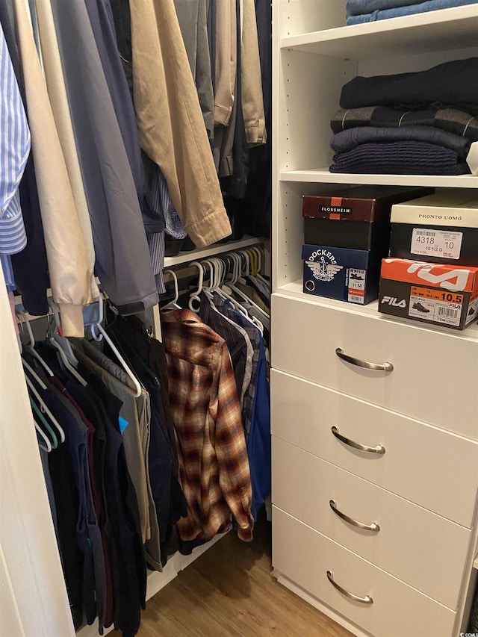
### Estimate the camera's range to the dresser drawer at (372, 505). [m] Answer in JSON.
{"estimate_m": 1.87}

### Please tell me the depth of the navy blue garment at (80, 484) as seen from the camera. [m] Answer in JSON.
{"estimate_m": 1.71}

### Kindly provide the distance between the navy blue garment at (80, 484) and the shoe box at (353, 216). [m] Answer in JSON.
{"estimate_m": 0.93}

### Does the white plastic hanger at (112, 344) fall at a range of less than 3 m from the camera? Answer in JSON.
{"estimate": true}

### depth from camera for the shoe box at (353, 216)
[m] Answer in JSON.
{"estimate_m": 1.72}

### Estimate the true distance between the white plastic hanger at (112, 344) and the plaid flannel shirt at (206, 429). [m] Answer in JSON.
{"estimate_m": 0.36}

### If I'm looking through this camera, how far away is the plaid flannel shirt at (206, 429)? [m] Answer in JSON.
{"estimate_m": 1.96}

